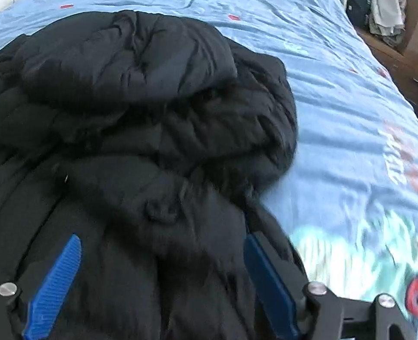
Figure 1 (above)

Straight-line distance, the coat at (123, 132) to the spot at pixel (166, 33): 14.9 cm.
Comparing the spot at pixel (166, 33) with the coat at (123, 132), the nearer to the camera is the coat at (123, 132).
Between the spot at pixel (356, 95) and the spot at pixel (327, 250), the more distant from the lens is the spot at pixel (356, 95).
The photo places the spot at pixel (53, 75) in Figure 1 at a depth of 22.4 cm.
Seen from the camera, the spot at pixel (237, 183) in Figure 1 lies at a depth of 28.0 cm.
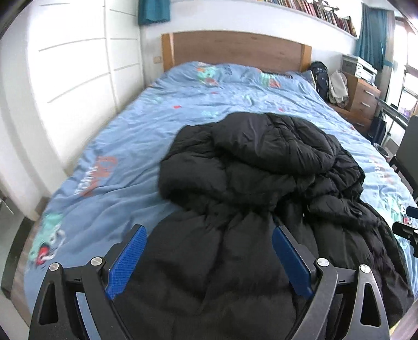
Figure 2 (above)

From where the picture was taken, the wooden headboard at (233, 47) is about 136.3 cm away.
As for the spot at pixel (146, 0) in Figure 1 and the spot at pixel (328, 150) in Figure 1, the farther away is the spot at pixel (146, 0) in Figure 1.
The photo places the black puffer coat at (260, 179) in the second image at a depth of 28.1 cm.
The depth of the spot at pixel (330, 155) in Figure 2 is 28.3 cm.
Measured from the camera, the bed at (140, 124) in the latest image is 64.1 cm away.
